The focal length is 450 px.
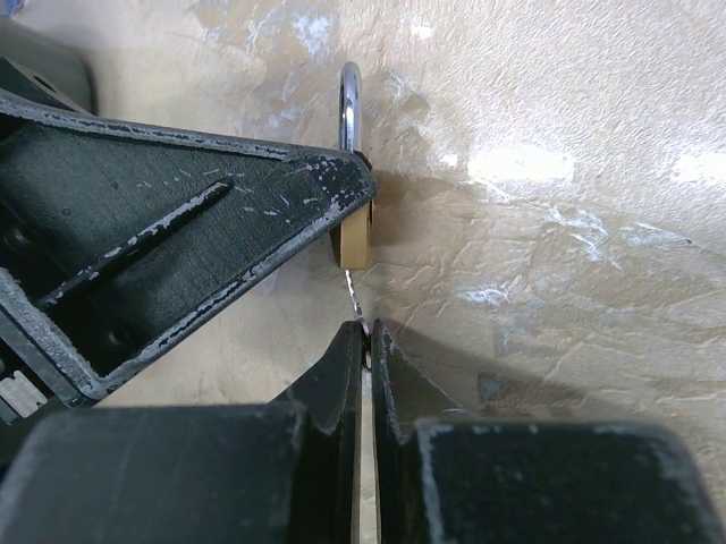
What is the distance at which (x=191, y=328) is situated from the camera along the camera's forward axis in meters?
0.103

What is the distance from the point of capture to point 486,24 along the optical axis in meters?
0.127

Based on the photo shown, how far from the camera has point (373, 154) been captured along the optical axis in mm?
155

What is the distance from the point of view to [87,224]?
0.103 metres

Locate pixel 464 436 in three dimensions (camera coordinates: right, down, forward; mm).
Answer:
(7, 12, 32)

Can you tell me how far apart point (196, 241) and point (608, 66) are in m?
0.109

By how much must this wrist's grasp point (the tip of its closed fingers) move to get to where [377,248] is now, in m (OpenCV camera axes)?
(0.003, -0.028, 0.007)

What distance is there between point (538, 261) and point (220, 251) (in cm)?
8.3

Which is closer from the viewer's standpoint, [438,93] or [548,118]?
[548,118]

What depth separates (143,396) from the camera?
0.922 feet

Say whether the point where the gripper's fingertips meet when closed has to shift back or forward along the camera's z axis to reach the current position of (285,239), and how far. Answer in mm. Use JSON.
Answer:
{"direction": "back", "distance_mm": 39}

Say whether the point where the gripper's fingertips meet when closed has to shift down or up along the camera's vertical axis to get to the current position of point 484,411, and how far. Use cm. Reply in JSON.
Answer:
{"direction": "down", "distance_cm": 2.2}

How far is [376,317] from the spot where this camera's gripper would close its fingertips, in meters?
0.010

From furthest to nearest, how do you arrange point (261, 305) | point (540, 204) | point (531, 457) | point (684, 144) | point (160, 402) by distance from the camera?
point (160, 402), point (261, 305), point (540, 204), point (684, 144), point (531, 457)

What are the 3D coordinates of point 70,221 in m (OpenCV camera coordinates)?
(-0.070, -0.013, 0.103)

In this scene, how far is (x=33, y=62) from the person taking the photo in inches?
10.51

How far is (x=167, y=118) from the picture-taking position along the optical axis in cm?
24.5

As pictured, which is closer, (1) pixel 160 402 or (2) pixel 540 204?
(2) pixel 540 204

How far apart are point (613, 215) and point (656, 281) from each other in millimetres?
18

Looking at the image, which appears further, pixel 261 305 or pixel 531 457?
pixel 261 305

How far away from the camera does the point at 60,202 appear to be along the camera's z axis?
102mm

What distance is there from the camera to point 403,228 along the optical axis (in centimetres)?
14.8

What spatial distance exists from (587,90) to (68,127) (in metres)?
0.121

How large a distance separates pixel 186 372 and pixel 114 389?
0.157 meters

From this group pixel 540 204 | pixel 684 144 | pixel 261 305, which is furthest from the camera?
pixel 261 305

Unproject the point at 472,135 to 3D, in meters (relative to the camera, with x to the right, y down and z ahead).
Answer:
(0.030, -0.042, 0.131)

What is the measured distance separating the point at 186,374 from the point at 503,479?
0.244 metres
